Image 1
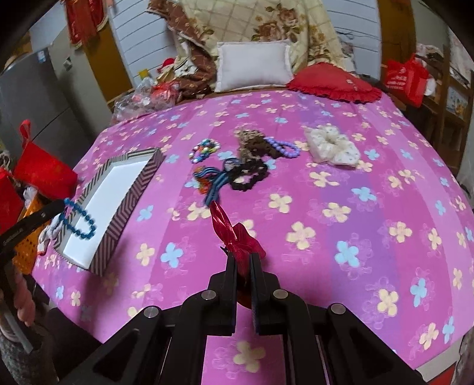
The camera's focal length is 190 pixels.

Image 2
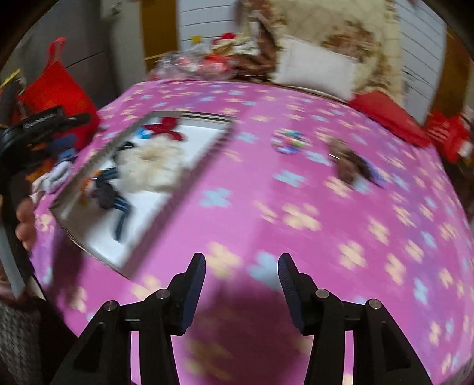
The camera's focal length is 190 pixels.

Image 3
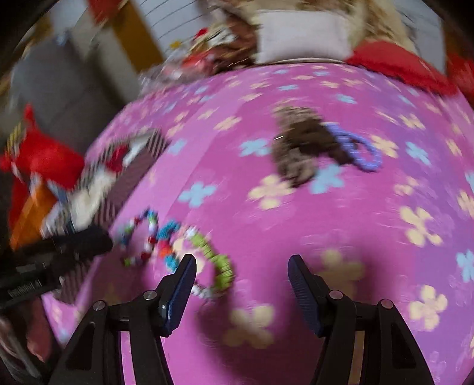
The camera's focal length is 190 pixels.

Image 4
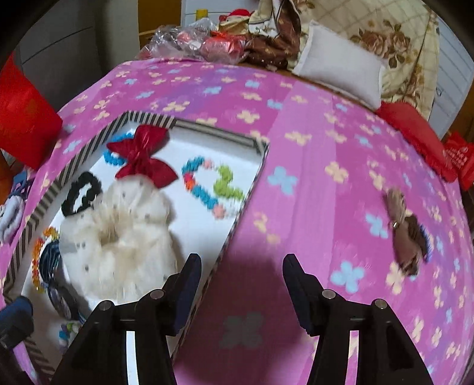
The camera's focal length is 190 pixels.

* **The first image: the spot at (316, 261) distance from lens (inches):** 8
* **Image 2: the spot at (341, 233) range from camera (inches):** 9
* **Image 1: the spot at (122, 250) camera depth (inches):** 11
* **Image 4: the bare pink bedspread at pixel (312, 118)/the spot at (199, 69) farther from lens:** spot at (199, 69)
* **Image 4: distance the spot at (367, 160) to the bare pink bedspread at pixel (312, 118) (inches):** 5
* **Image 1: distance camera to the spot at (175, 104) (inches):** 37
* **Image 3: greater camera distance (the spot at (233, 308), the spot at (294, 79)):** spot at (294, 79)
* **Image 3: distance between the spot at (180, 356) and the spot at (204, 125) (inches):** 13
